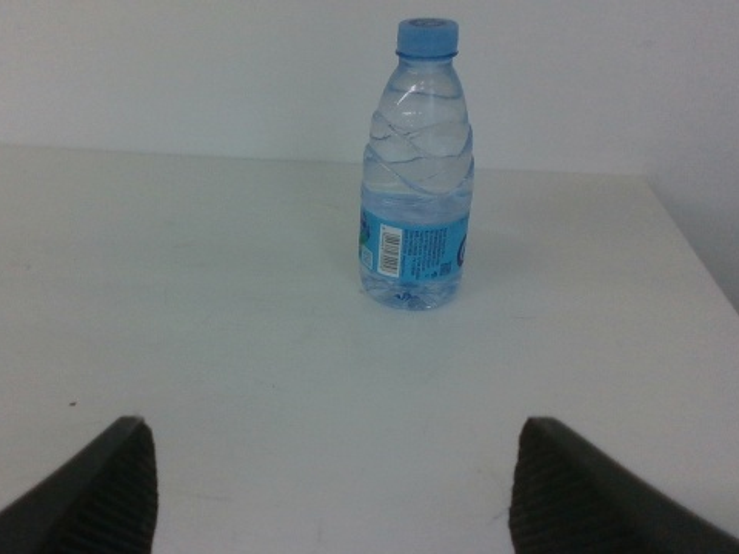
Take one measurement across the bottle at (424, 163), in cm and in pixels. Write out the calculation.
True size ~ 6.1 cm
Opposite edges: (364, 159), (473, 167)
Size in pixels = sqrt((473 - 364)**2 + (167 - 159)**2) = 109 px
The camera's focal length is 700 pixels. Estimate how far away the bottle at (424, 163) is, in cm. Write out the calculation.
Distance from the camera = focal length * true size / size in pixels = 700 * 6.1 / 109 = 39.2 cm
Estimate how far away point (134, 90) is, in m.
0.637
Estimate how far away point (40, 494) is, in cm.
8.8
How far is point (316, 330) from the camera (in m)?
0.412
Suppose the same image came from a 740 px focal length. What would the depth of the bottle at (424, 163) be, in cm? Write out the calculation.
Distance from the camera = focal length * true size / size in pixels = 740 * 6.1 / 109 = 41.4 cm
